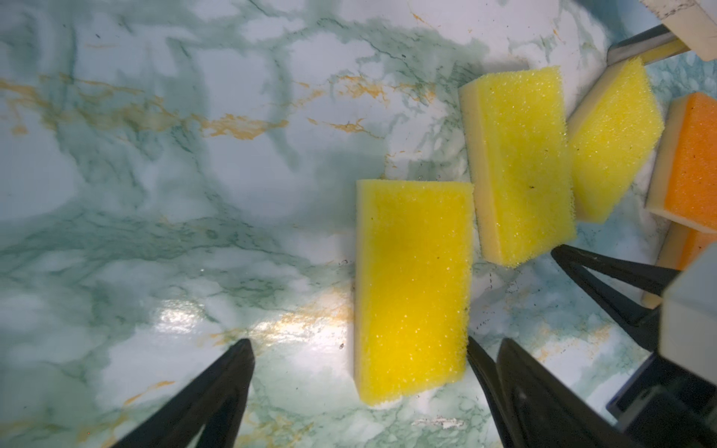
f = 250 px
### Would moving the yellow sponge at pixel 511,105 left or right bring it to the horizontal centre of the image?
left

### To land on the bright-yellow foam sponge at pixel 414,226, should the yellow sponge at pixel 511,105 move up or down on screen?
down

